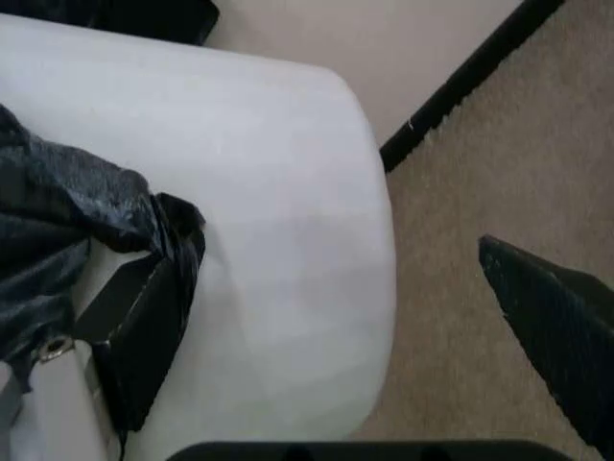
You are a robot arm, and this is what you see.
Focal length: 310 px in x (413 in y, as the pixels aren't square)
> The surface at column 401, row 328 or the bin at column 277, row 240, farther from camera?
The surface at column 401, row 328
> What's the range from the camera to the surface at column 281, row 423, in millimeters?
143 millimeters
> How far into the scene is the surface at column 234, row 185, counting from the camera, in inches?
5.2 inches
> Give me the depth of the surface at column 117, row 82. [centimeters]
12.2 centimeters
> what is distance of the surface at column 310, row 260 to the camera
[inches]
5.6 inches
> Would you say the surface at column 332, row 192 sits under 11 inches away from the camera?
Yes
